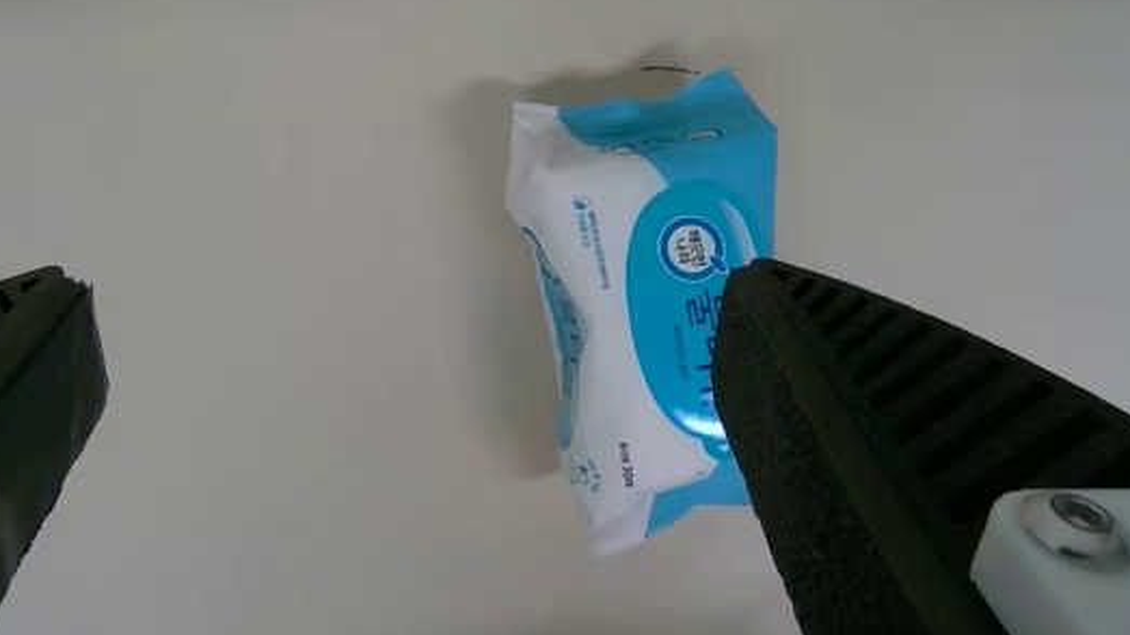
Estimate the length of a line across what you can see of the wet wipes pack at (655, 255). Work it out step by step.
True size: about 13.3 cm
Endpoints: (630, 99), (696, 504)
Size in the image = sqrt((696 - 630)^2 + (504 - 99)^2) = 410 px
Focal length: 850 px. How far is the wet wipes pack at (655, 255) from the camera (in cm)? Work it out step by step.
Distance from the camera = focal length * true size / size in the image = 850 * 13.3 / 410 = 27.6 cm
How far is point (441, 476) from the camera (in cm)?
28.9
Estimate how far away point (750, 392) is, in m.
0.104
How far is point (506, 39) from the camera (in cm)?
29.4
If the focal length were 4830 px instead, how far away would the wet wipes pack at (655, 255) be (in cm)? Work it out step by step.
Distance from the camera = focal length * true size / size in the image = 4830 * 13.3 / 410 = 156.7 cm
